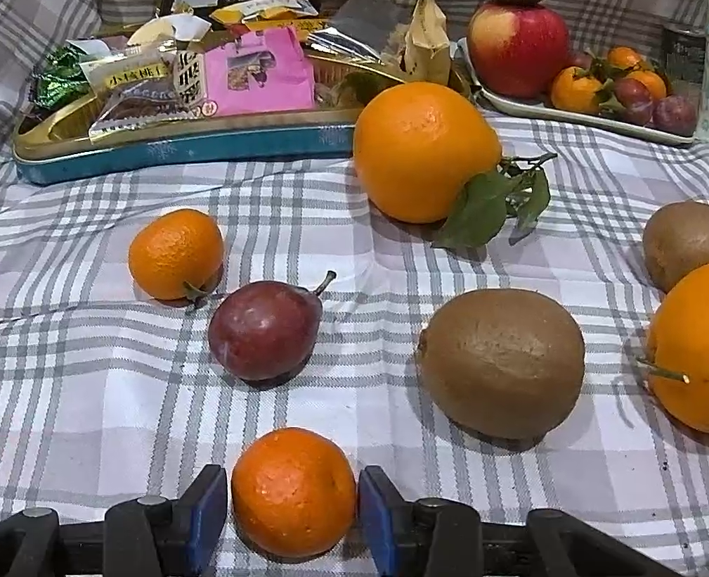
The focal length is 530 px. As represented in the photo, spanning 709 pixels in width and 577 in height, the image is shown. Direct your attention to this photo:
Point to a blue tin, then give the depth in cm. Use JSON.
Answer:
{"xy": [179, 143], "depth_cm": 27.8}

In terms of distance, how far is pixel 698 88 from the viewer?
14.38 inches

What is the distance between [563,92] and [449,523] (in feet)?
1.094

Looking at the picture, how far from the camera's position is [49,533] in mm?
74

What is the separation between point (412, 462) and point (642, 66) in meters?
0.392

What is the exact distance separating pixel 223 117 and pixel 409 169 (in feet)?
0.391

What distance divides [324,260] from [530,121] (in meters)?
0.191

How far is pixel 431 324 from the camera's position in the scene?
0.176 m

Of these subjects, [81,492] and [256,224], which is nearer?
[81,492]

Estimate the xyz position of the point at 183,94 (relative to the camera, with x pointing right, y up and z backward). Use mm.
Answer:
(-97, 116, -282)

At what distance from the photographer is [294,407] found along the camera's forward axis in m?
0.187

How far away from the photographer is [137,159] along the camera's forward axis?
0.280 meters

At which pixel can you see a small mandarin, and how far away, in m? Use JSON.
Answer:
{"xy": [293, 492], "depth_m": 0.134}

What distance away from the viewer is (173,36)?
32.6 cm

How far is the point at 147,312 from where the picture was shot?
21.2 centimetres

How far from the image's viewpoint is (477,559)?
0.252 ft

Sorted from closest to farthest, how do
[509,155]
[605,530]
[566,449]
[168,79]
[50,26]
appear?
[605,530], [566,449], [168,79], [509,155], [50,26]

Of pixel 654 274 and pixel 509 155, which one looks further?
pixel 509 155

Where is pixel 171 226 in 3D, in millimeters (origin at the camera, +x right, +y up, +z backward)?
(-74, 27, -206)
